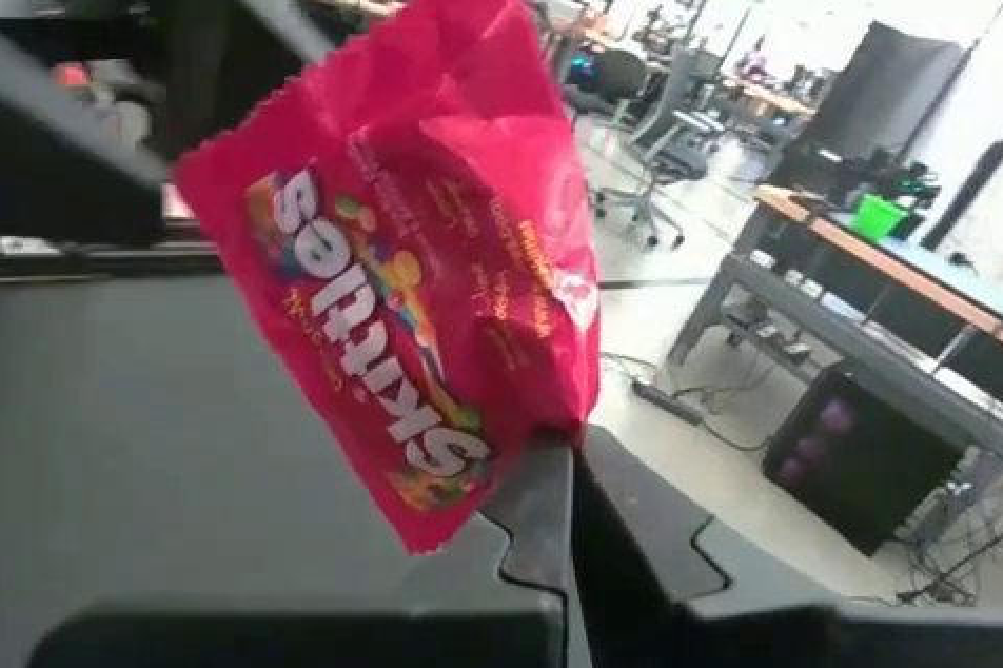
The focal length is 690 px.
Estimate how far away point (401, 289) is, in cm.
11.7
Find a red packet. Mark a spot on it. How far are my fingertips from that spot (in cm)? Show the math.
Where the fingertips would meet: pixel (576, 448), depth ≈ 10.9 cm
Red packet: pixel (388, 199), depth ≈ 11.4 cm
Forward = object depth − fingertip depth = 11.4 − 10.9 = 0.5 cm
Right of the fingertips ≈ -3.1 cm
Down from the fingertips ≈ -4.1 cm
Straight-line distance = √(forward² + right² + down²) = √(0.5² + (-3.1)² + (-4.1)²) = 5.2 cm
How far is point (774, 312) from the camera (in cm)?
297.5
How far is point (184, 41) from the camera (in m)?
0.16
